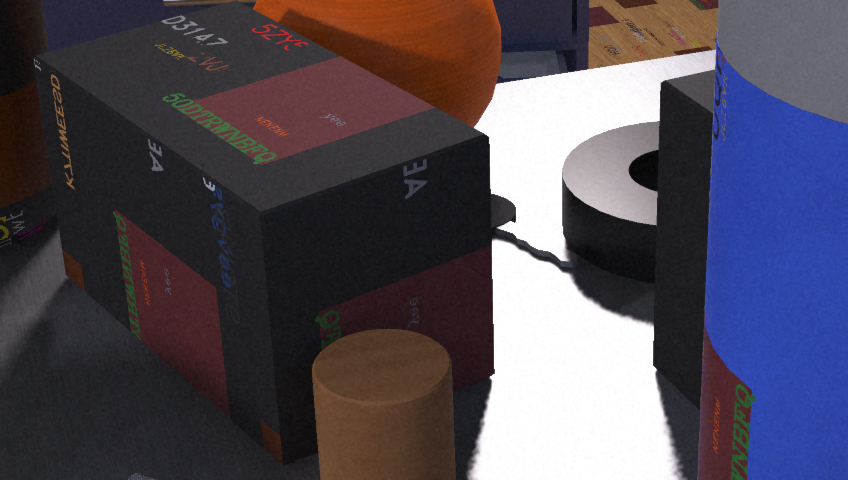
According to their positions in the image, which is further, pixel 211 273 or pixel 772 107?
pixel 211 273

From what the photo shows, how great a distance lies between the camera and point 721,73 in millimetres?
279

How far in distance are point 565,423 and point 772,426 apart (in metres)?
0.169

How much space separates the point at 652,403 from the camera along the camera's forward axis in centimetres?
46.0

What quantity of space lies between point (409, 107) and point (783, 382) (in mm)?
193

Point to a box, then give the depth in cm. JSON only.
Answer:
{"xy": [264, 208], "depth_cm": 40.9}

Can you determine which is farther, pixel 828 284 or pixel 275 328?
pixel 275 328

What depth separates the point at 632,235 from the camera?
0.509m

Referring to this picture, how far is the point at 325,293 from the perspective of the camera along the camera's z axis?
0.427 meters

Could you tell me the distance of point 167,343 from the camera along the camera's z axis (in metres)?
0.479

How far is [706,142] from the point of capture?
421 millimetres

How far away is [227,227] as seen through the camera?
424 millimetres

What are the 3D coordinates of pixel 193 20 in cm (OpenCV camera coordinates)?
(-6.7, -6.4, 51.5)

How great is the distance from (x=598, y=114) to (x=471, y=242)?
180 millimetres

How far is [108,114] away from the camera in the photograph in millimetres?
463

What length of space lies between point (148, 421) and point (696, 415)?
0.463 ft

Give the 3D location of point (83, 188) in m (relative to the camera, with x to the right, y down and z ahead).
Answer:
(-0.095, -0.014, 0.495)

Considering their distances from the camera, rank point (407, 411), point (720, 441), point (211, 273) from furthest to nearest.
1. point (211, 273)
2. point (407, 411)
3. point (720, 441)
